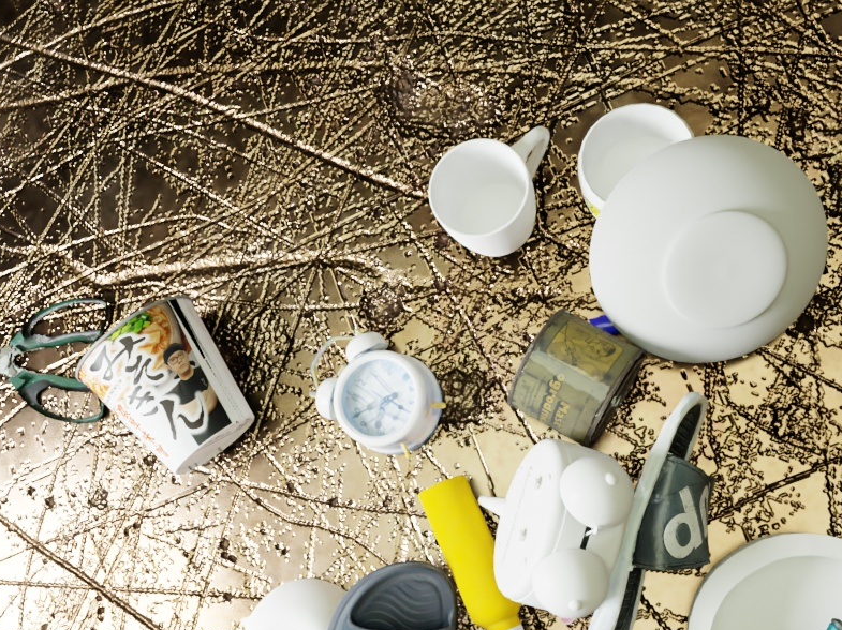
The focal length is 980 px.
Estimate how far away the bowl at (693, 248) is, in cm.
73.3
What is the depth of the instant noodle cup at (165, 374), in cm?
87.3
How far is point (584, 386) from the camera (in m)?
0.74
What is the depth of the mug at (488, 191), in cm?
81.7
